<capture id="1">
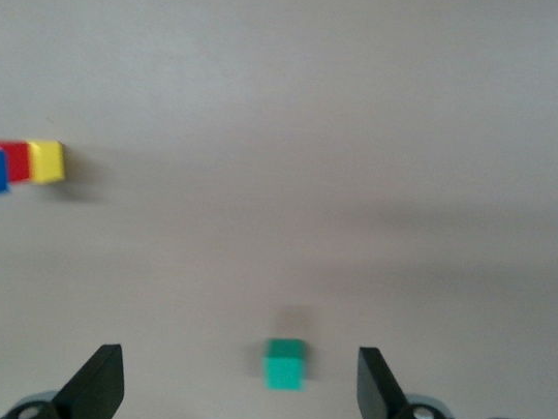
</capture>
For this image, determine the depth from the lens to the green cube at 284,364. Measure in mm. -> 500 millimetres
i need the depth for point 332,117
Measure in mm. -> 494 millimetres
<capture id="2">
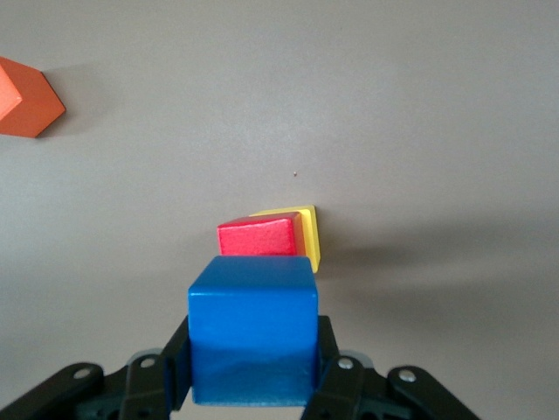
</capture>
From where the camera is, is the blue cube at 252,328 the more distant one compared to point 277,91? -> no
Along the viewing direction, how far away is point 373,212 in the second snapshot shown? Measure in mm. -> 293 millimetres
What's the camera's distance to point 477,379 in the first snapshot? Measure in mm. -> 537 millimetres
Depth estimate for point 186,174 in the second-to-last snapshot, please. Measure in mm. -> 527 millimetres
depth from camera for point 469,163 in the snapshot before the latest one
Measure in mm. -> 488 millimetres
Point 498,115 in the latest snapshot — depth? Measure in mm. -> 268 millimetres
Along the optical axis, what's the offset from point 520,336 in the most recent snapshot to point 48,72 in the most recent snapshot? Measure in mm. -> 58 millimetres
